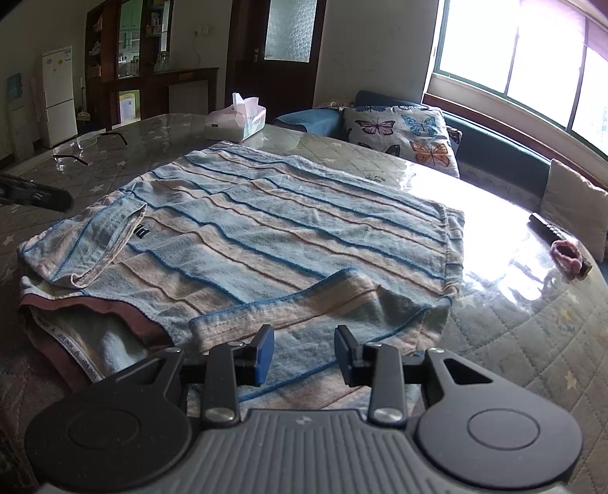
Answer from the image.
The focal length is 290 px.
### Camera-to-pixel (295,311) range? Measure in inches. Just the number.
7.7

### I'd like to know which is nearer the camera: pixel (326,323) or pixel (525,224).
pixel (326,323)

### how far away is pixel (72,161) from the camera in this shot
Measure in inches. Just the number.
17.1

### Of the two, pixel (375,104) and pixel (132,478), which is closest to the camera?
pixel (132,478)

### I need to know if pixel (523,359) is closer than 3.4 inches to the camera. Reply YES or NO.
NO

